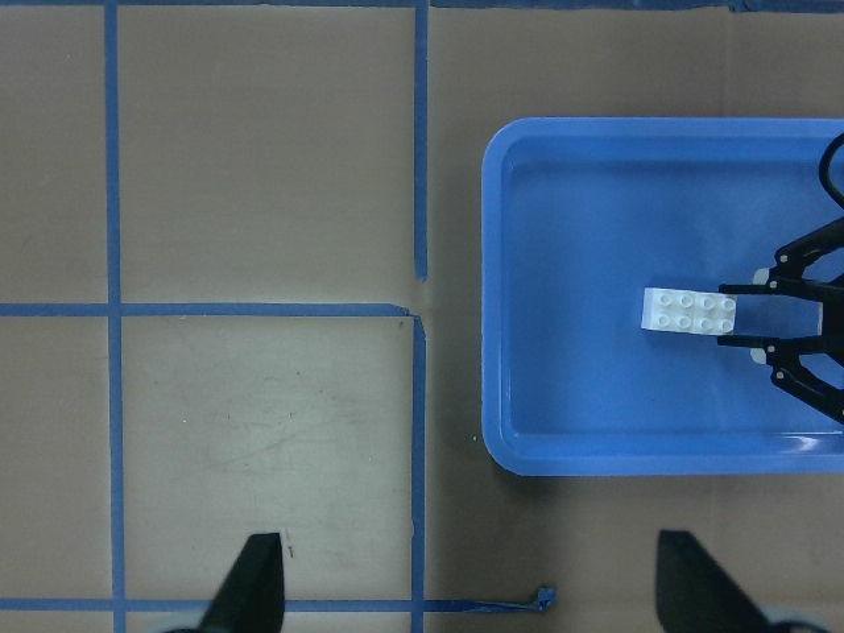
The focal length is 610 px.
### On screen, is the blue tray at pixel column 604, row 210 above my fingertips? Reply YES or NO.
YES

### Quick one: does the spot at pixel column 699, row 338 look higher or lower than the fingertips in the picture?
higher

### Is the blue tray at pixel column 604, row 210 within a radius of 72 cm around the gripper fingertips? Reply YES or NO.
YES

